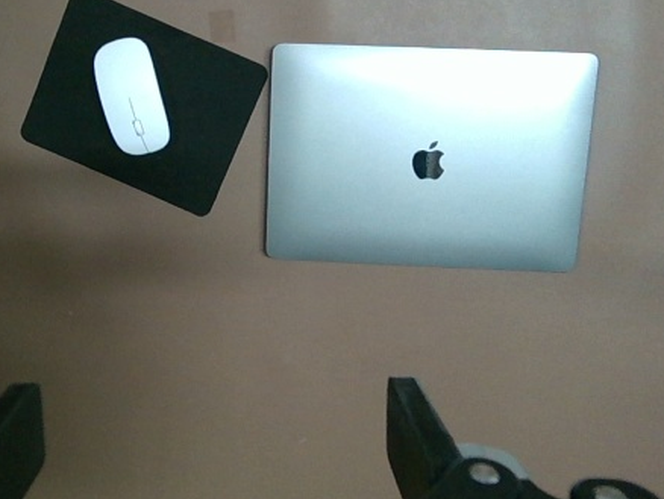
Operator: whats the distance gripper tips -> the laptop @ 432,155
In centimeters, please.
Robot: 44.2 centimeters.
